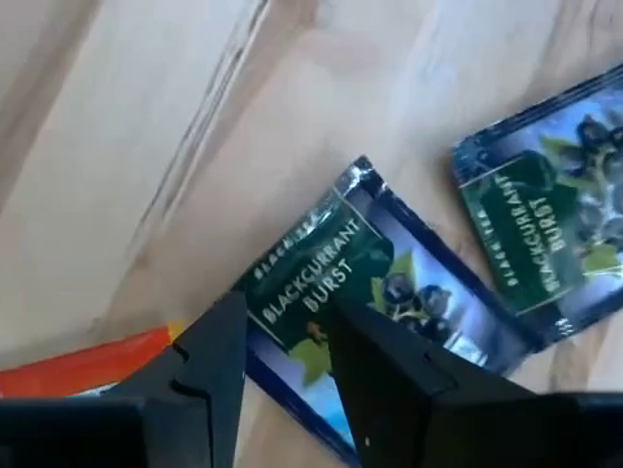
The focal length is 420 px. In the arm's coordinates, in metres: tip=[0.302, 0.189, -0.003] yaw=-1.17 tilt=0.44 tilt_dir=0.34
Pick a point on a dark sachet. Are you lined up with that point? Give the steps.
Dark sachet: at (558, 169)
Going straight down, the gripper lands at: (292, 305)
Gap right in the picture ~ 0.078 m
Gap up in the picture ~ 0.039 m
Picture right, in the arm's axes = (cos(yaw), sin(yaw)) = (cos(-1.17), sin(-1.17)) = (0.390, -0.921)
Picture up, in the arm's axes = (-sin(yaw), cos(yaw)) = (0.921, 0.390)
Move = gap right * picture right + gap up * picture up = 0.078 * (0.390, -0.921) + 0.039 * (0.921, 0.390) = (0.066, -0.057) m
Target = tip + move = (0.302, 0.189) + (0.066, -0.057) = (0.368, 0.132) m
Length of the move = sqrt(0.066**2 + (-0.057)**2) = 0.087 m
Lined up (within 0.02 m)? 0.087 >= 0.02, so no
